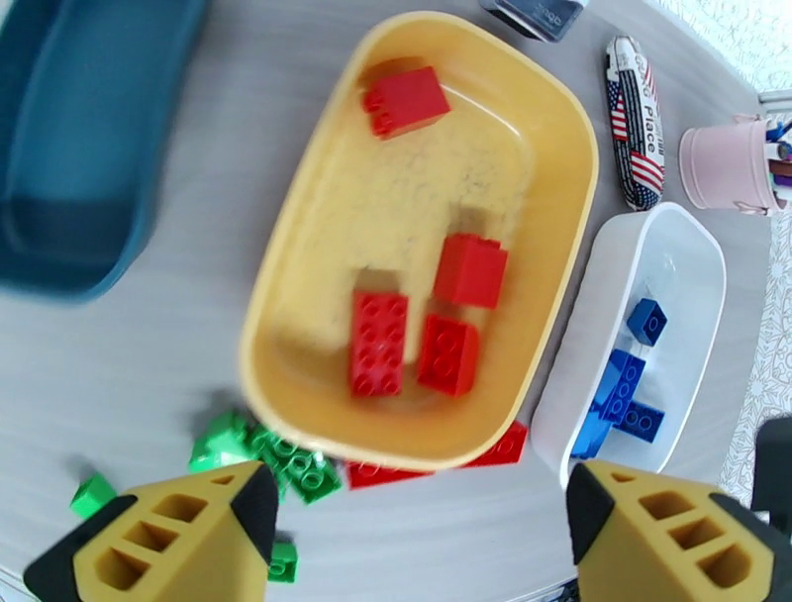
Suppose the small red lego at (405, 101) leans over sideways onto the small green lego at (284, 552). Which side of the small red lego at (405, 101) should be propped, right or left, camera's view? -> left
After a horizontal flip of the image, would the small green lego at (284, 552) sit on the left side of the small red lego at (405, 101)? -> no
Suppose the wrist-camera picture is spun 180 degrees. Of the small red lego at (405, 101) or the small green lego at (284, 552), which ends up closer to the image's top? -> the small green lego
